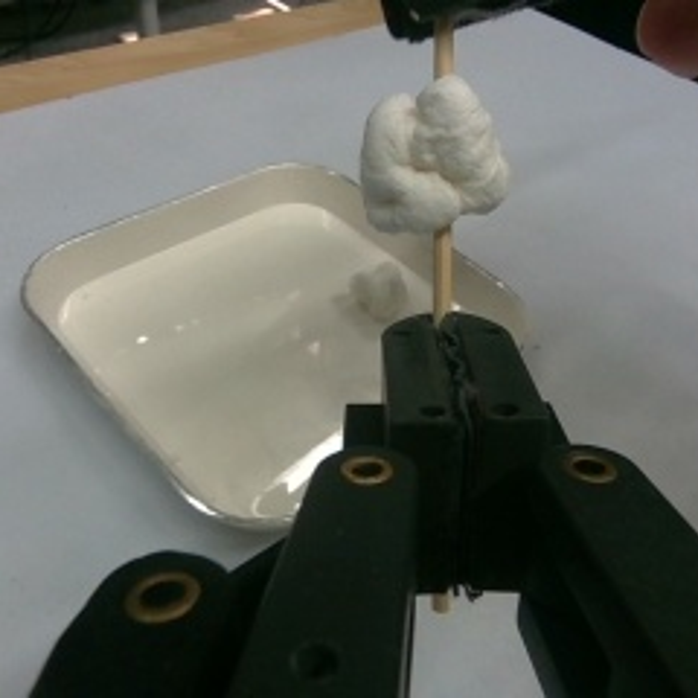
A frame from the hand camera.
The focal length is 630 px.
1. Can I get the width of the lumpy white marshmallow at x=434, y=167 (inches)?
The lumpy white marshmallow at x=434, y=167 has a width of 1.1 inches.
